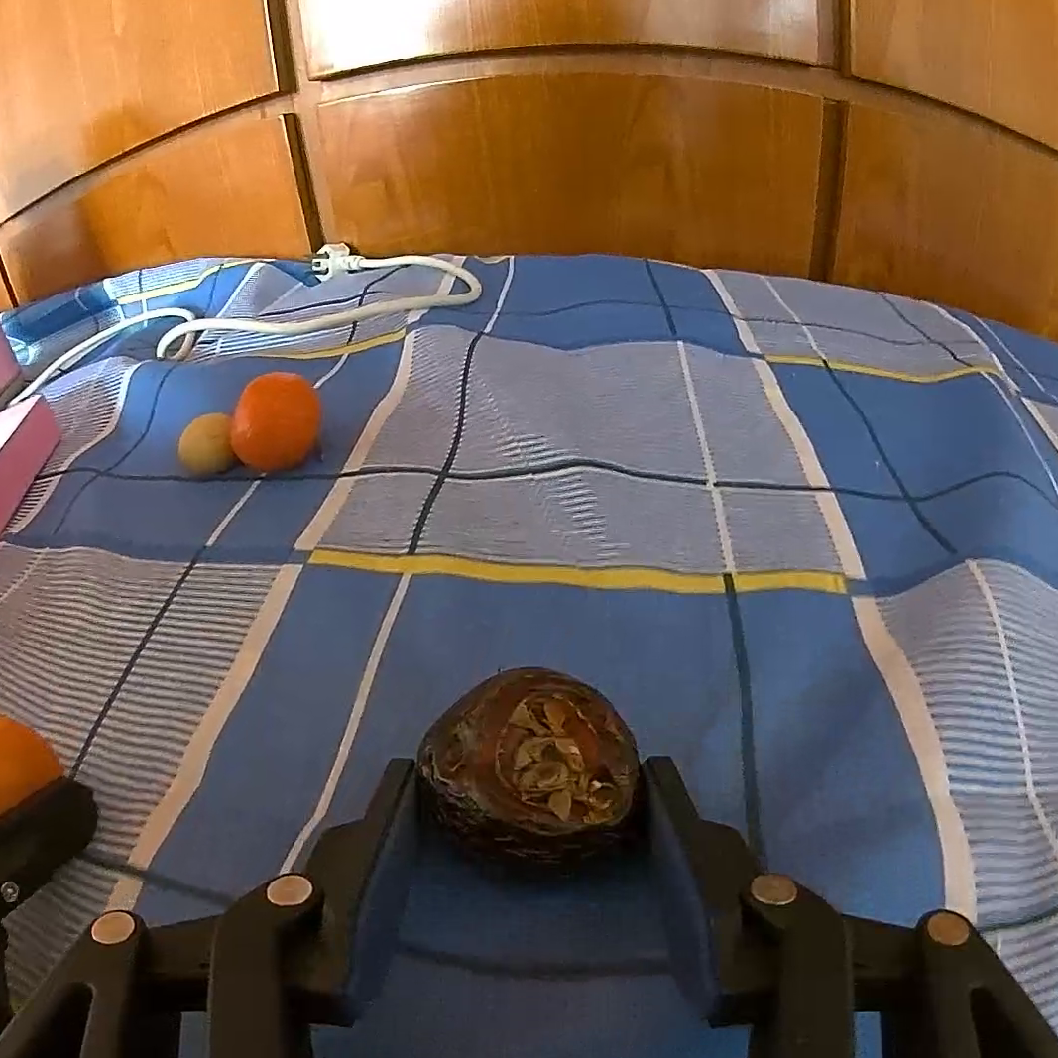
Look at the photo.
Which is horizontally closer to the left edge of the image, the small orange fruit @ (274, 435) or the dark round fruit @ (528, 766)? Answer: the small orange fruit
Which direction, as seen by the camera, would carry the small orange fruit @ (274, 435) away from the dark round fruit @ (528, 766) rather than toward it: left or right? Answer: left
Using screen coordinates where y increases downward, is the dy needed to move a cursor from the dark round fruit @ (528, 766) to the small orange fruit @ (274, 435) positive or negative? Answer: negative
